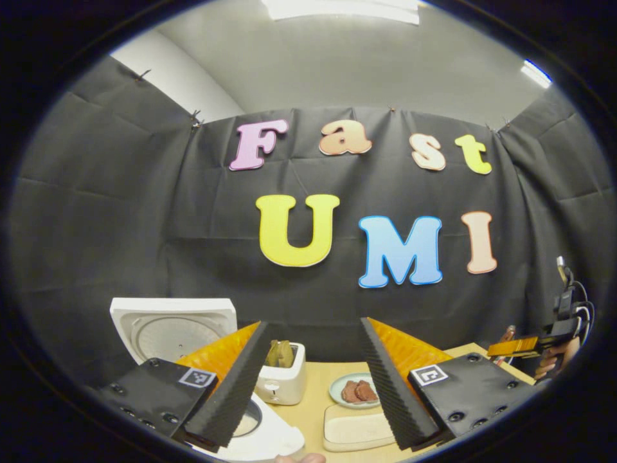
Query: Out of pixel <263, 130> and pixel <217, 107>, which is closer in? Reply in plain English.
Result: In the comparison between pixel <263, 130> and pixel <217, 107>, the closer to the camera is pixel <263, 130>.
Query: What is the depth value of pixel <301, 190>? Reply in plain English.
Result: The z-distance from the camera to pixel <301, 190> is 34.9 inches.
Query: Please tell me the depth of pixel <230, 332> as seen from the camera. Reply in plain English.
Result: The camera is separated from pixel <230, 332> by 14.7 inches.
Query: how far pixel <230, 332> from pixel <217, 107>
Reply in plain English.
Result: The 3D distance between pixel <230, 332> and pixel <217, 107> comes to 101.3 inches.
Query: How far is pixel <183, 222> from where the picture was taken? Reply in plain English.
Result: In this image, the depth of pixel <183, 222> is roughly 36.1 inches.
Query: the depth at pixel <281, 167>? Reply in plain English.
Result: From the viewpoint of this photo, pixel <281, 167> is 36.5 inches away.
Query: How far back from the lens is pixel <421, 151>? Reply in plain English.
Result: Pixel <421, 151> appears at a camera distance of 31.7 inches.
